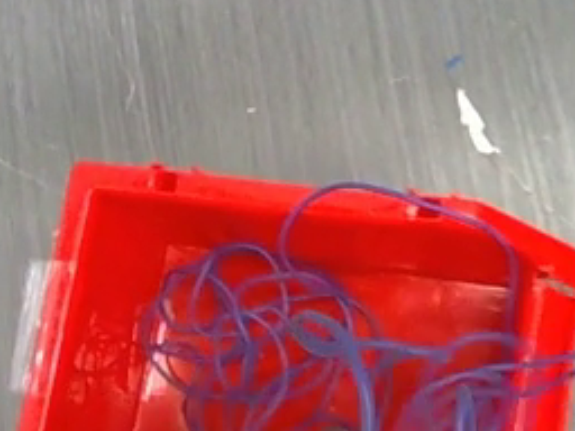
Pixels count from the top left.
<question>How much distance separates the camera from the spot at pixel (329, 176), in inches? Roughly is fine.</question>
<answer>16</answer>
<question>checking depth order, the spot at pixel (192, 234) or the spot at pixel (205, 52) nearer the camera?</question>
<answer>spot at pixel (192, 234)</answer>
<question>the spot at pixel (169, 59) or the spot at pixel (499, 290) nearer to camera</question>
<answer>spot at pixel (499, 290)</answer>
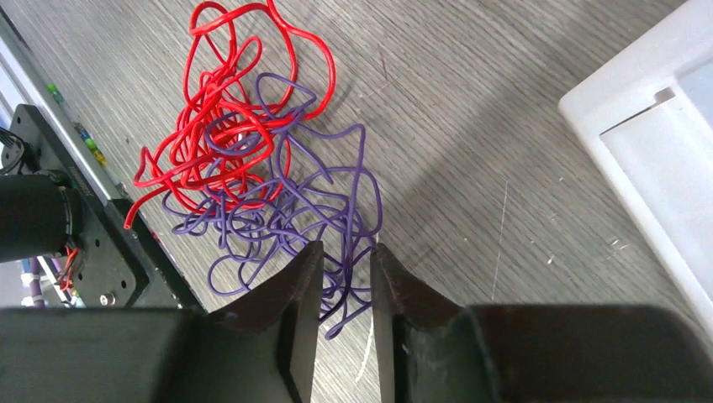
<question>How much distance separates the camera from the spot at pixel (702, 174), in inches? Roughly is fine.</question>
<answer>3</answer>
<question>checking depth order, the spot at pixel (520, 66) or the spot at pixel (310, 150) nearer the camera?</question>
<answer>spot at pixel (520, 66)</answer>
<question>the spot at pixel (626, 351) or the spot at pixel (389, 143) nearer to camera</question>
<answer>spot at pixel (626, 351)</answer>
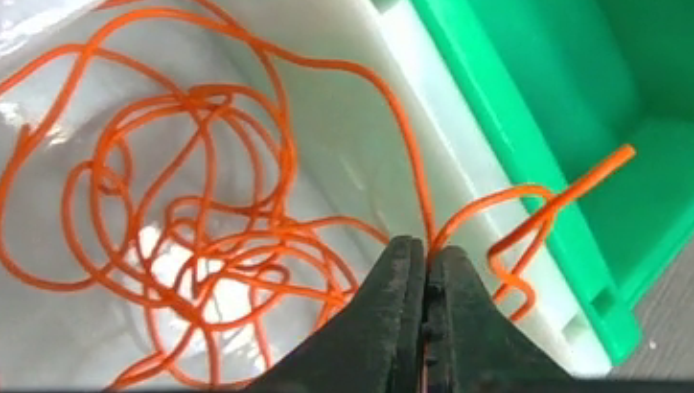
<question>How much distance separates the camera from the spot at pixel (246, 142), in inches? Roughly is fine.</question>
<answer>9</answer>
